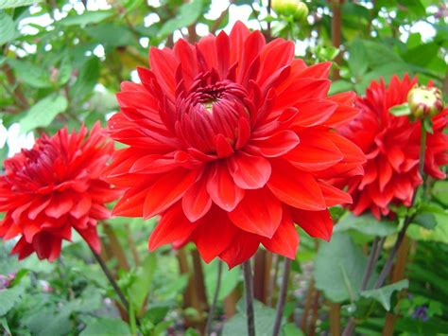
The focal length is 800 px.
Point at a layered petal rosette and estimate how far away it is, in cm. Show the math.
Pixel: (232, 146)
Opposite edges: (111, 134), (362, 155)
Size in pixels = √((362 − 111)² + (155 − 134)²) = 252 px
True size ≈ 13.9 cm
Depth = focal length × true size / size in pixels = 800 × 13.9 / 252 = 44.1 cm
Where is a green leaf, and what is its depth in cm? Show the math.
Pixel: (339, 268)
Opposite edges: (338, 224), (338, 301)
Size in pixels = 301 − 224 = 77 px
True size ≈ 6.3 cm
Depth = focal length × true size / size in pixels = 800 × 6.3 / 77 = 65.5 cm
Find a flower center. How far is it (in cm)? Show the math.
Pixel: (210, 114)
Opposite edges: (191, 147), (229, 80)
Size in pixels = √((229 − 191)² + (147 − 80)²) = 77 px
True size ≈ 4.2 cm
Depth = focal length × true size / size in pixels = 800 × 4.2 / 77 = 43.6 cm
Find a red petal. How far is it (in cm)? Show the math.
Pixel: (296, 186)
Opposite edges: (271, 164), (325, 208)
Size in pixels = √((325 − 271)² + (208 − 164)²) = 70 px
True size ≈ 3.7 cm
Depth = focal length × true size / size in pixels = 800 × 3.7 / 70 = 42.3 cm
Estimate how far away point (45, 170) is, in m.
0.541
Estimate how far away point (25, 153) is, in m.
0.551
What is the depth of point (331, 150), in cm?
42.8
